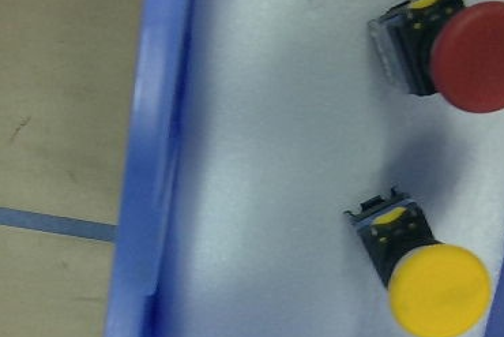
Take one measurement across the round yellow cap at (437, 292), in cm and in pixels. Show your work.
True size ≈ 3.7 cm
Opposite edges: (388, 292), (489, 292)
Size in the image = 489 − 388 = 101 px
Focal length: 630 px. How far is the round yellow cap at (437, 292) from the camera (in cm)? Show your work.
Depth = focal length × true size ÷ size in the image = 630 × 3.7 ÷ 101 = 23.1 cm
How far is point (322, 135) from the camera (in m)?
0.30
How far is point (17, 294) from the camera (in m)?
0.35
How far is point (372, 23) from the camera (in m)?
0.28
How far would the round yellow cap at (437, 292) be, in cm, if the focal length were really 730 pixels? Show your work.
Depth = focal length × true size ÷ size in the image = 730 × 3.7 ÷ 101 = 26.7 cm
